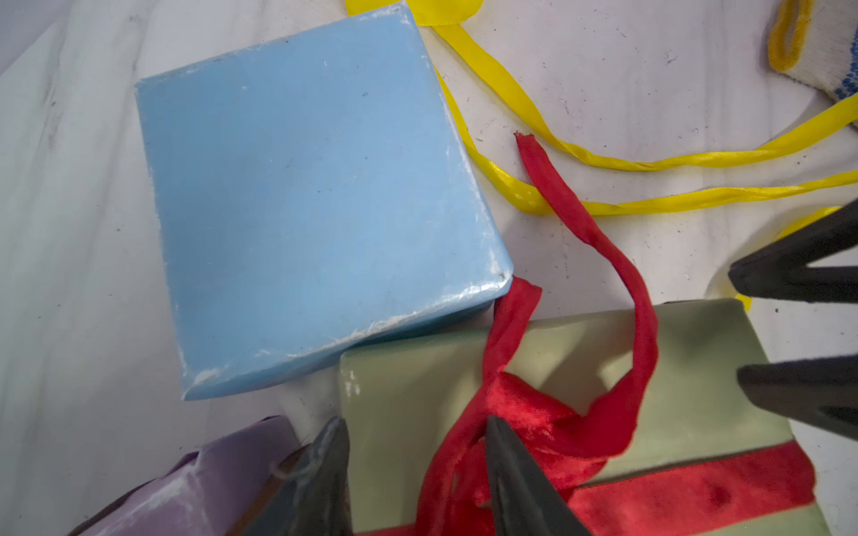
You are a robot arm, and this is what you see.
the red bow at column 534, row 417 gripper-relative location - 37 millimetres to the right; 1 millimetre up; 5 millimetres forward
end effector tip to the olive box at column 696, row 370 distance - 111 millimetres
